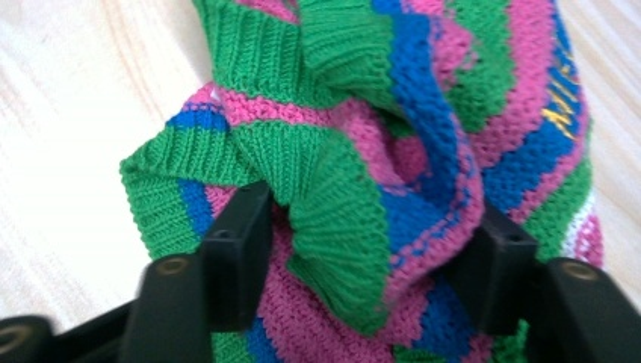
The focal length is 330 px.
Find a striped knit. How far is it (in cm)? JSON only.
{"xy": [396, 106], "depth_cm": 7.4}
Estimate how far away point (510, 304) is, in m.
0.069
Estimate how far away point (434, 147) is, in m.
0.071
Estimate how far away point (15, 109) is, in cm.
11.2
